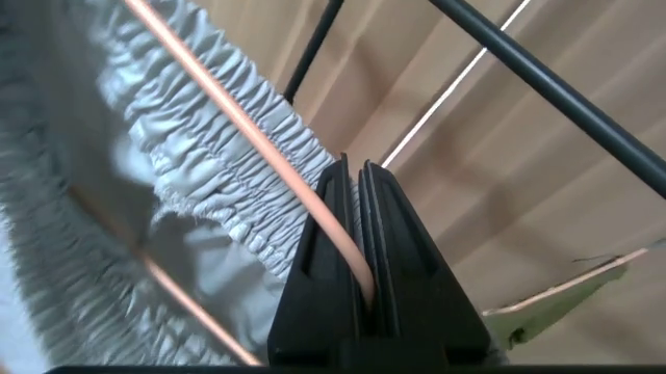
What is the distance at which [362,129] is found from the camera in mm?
747

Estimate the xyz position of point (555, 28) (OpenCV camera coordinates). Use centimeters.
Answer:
(33.2, -24.1, 50.2)

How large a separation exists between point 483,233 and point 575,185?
19.1cm

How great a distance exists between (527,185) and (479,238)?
0.488 feet

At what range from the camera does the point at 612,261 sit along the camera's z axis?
0.577 metres

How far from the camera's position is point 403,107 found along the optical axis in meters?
0.688

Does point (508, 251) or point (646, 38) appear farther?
point (508, 251)

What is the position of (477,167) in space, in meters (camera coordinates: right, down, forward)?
(0.284, -0.044, 0.664)

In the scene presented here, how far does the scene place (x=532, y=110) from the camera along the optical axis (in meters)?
0.571

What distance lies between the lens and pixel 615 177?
53.3 cm

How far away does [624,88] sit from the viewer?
0.489m

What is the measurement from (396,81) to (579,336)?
0.600 m

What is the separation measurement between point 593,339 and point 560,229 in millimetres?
227

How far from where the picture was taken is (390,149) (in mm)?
768

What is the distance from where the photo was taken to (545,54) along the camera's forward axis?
523 millimetres

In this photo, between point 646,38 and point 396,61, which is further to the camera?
point 396,61

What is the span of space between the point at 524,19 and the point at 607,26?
0.352ft

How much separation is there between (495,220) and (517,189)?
0.077 m

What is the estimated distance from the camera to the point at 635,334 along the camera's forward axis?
589 millimetres

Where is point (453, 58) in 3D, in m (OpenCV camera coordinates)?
(0.219, -0.237, 0.611)
